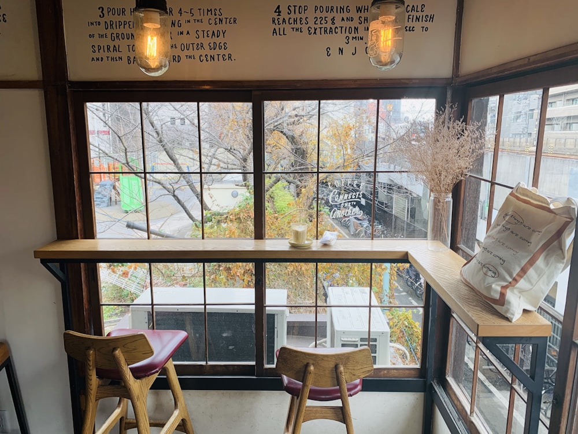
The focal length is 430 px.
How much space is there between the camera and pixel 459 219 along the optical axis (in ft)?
7.57

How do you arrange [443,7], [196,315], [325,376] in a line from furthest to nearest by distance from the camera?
[196,315]
[443,7]
[325,376]

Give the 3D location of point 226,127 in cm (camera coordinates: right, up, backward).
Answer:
(-35, 50, -236)

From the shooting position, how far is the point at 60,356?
8.36 feet

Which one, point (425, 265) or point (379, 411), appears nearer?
point (425, 265)

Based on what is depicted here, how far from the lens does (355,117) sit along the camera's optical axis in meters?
2.32

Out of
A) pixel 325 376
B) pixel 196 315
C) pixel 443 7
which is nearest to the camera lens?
pixel 325 376

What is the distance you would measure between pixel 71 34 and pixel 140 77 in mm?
416

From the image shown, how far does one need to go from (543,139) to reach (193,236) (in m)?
1.79

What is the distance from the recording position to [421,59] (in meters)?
2.22

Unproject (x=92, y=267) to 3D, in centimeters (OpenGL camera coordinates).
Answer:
(-115, -29, -250)

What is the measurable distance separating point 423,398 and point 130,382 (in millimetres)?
1683

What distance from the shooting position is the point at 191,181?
2.43 meters

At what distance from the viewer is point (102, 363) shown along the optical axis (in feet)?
5.85

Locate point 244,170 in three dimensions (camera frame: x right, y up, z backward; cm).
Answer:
(-25, 26, -240)

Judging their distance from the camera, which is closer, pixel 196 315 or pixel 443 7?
pixel 443 7

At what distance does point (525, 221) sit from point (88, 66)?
2198 mm

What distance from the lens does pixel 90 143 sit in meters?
2.41

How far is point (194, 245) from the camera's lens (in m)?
2.31

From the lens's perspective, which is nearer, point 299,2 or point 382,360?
point 299,2

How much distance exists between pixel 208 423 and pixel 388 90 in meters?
2.22

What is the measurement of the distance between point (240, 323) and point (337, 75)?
5.00 ft

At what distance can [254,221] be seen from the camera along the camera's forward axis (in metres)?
2.43
